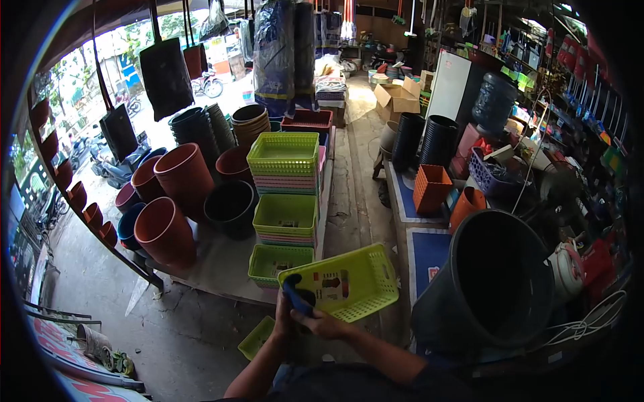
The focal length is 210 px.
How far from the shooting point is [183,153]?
93.2 centimetres

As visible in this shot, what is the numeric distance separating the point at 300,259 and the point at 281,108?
67.9cm

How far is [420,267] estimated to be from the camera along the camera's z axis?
1.05 meters

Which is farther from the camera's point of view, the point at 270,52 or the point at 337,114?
the point at 337,114

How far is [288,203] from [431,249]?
0.91 m

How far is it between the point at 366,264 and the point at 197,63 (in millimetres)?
1663

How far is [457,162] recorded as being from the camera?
4.334 feet

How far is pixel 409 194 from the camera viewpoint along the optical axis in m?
1.40

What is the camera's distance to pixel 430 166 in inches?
45.67

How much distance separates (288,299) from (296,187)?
22.77 inches

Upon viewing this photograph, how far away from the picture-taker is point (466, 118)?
3.656 ft

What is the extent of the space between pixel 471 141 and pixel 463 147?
0.12 m

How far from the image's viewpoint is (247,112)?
1.32 meters

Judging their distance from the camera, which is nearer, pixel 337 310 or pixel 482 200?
pixel 337 310

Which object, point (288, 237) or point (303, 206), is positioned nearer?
point (288, 237)

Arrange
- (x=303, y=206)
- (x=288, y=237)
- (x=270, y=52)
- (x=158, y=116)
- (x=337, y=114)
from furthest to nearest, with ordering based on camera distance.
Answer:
(x=337, y=114)
(x=303, y=206)
(x=288, y=237)
(x=158, y=116)
(x=270, y=52)

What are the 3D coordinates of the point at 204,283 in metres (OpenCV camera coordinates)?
(-0.692, 0.465, 0.992)

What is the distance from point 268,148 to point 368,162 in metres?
1.62

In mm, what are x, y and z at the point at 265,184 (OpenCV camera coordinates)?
(-257, -83, 902)

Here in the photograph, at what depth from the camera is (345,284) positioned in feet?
1.80

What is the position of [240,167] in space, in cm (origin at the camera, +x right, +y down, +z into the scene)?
(-49.5, -21.3, 115.3)

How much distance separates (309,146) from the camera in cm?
94.1

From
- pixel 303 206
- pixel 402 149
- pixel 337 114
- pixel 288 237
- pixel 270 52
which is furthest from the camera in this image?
pixel 337 114
